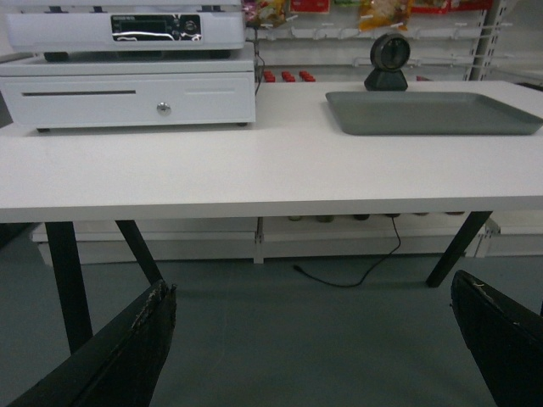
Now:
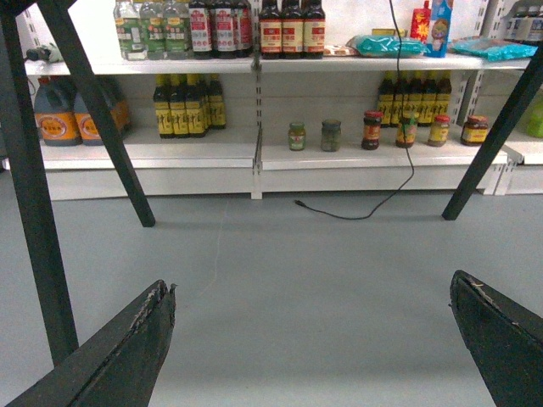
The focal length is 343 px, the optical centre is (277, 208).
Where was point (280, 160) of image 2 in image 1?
[279, 233]
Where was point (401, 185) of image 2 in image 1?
[391, 250]
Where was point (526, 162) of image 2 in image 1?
[502, 232]
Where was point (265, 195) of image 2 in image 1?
[267, 260]
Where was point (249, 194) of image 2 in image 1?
[251, 259]
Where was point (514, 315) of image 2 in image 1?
on the gripper
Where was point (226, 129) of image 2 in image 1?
hidden
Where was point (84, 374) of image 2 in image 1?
on the gripper
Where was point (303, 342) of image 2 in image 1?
out of view
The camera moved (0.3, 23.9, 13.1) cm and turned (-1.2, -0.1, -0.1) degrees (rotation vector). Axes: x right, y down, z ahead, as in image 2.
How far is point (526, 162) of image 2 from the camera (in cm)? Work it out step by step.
Same point in image 1: (502, 232)
Lens distortion: small
With the camera's turn undone = (502, 232) rotated by (1.2, 0.1, 0.1) degrees = (503, 225)
Shift in y = 225 - 162 = 63 px
Pixels from centre = 225 - 208 = 17 px
Depth = (focal length * move down - pixels from centre * move ahead) / shift = (343 * 23.9 - 17 * 13.1) / 63 = (8197.7 - 222.7) / 63 = 7975 / 63 = 126.6 cm
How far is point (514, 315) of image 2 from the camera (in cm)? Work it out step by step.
Same point in image 1: it moves with the camera, so can't triangulate
Depth: about 7.8 cm
